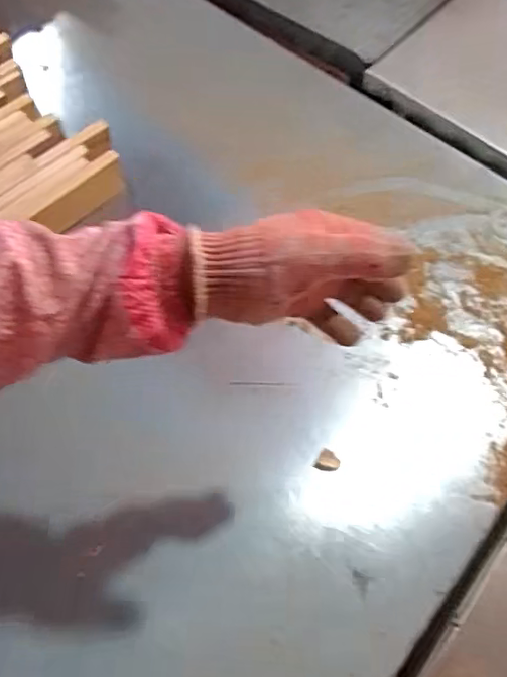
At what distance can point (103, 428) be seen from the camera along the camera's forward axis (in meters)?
0.595

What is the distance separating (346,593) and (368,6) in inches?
36.81

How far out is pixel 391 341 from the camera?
69.5 centimetres

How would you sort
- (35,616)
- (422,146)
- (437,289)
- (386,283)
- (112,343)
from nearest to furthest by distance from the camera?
(112,343), (386,283), (35,616), (437,289), (422,146)

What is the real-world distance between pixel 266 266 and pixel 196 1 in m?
0.889

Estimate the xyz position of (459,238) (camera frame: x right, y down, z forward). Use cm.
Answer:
(28.1, -13.7, 77.3)

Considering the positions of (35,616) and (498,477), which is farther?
(498,477)

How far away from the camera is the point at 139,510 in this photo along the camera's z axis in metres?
0.574

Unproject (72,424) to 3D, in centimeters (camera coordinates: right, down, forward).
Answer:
(-18.8, 8.9, 58.5)

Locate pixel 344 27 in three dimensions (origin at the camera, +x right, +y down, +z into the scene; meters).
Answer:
(0.152, -0.521, 0.940)

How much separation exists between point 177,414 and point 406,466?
0.258 meters

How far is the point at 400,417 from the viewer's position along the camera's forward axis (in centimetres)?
64.8

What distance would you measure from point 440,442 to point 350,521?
0.459ft

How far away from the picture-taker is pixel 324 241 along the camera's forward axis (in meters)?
0.334

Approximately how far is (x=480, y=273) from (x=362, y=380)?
0.233m

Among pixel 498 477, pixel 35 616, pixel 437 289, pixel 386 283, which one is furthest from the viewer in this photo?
pixel 437 289

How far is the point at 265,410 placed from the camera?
64.4 centimetres

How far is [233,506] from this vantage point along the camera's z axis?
58.3 cm

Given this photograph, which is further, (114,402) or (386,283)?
(114,402)

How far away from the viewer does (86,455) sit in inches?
22.73

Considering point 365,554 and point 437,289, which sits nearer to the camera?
point 365,554

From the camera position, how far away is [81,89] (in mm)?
889

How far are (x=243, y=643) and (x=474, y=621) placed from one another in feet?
0.719
